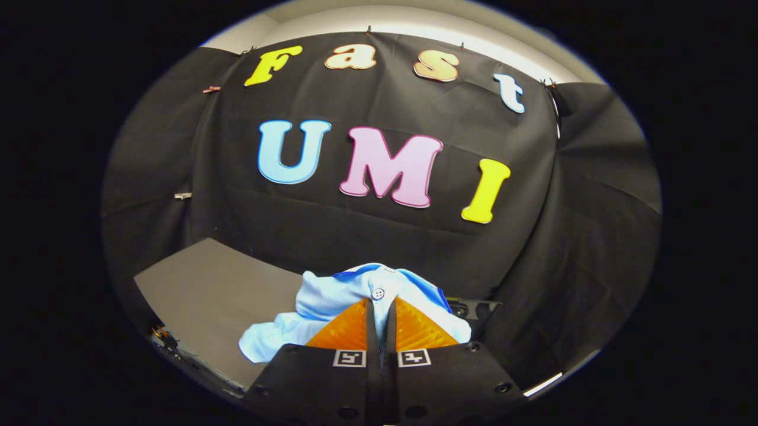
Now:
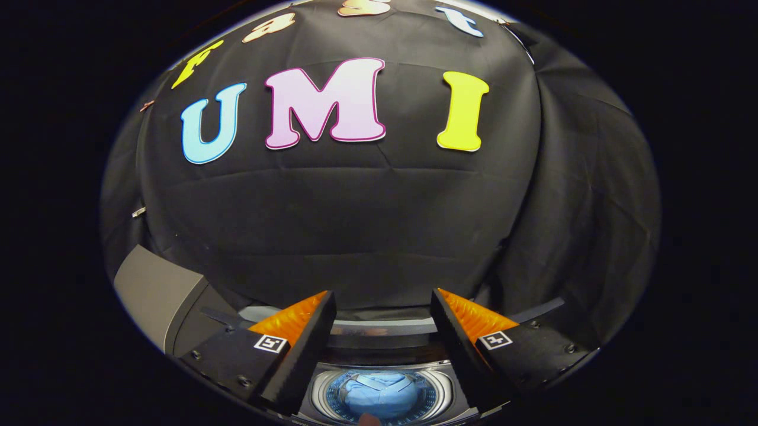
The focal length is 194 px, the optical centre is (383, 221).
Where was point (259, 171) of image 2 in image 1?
[328, 207]
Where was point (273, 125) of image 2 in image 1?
[349, 174]
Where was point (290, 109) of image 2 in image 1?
[366, 166]
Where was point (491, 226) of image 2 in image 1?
[486, 277]
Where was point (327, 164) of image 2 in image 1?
[383, 216]
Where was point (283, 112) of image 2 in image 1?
[360, 166]
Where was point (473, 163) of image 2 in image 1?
[483, 231]
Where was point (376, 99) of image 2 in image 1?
[429, 177]
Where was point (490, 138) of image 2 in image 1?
[500, 213]
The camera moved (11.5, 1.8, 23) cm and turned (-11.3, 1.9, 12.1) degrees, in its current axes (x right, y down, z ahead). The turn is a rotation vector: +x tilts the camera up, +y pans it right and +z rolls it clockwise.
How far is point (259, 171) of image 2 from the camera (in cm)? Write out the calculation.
Same point in image 1: (328, 207)
Lens distortion: too large to triangulate
Depth ≈ 49.8 cm
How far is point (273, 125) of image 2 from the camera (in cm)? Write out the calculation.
Same point in image 1: (349, 174)
Lens distortion: too large to triangulate
Depth ≈ 43.3 cm
